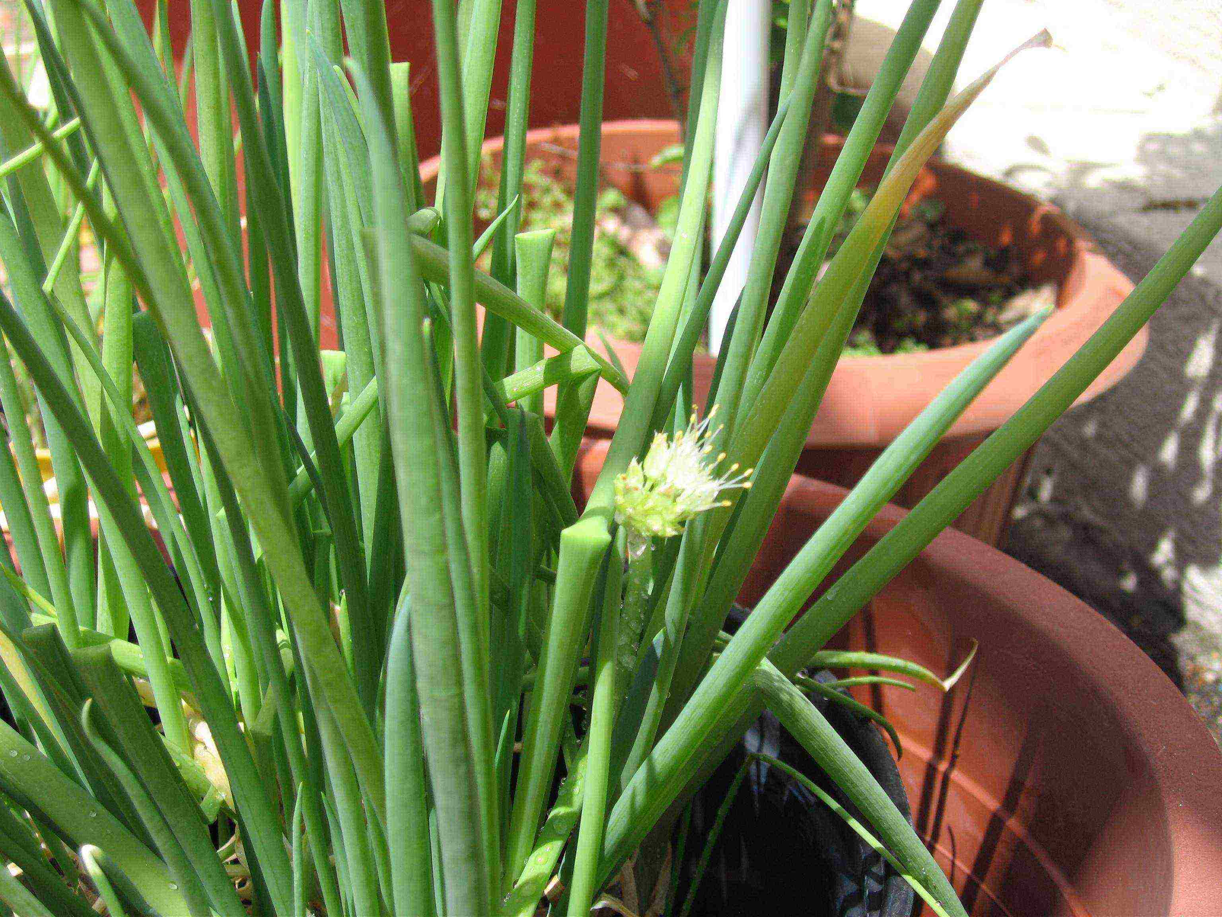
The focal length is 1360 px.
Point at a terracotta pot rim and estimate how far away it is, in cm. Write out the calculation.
Pixel: (934, 368)
Edges: (421, 172), (1139, 358)
Size in the image = √((1139 − 421)² + (358 − 172)²) = 742 px
Actual size ≈ 34.4 cm
Depth = focal length × actual size / size in the image = 1360 × 34.4 / 742 = 63.1 cm
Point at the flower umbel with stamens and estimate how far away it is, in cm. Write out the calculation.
Pixel: (675, 482)
Edges: (618, 522), (724, 453)
Size in the image = √((724 − 618)² + (522 − 453)²) = 126 px
Actual size ≈ 3.1 cm
Depth = focal length × actual size / size in the image = 1360 × 3.1 / 126 = 33.5 cm
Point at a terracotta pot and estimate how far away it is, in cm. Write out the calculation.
Pixel: (896, 379)
Edges: (427, 164), (1101, 389)
Size in the image = √((1101 − 427)² + (389 − 164)²) = 711 px
Actual size ≈ 34.3 cm
Depth = focal length × actual size / size in the image = 1360 × 34.3 / 711 = 65.6 cm
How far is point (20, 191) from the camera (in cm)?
37.5
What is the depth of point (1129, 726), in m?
0.422
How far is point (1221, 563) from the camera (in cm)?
79.7
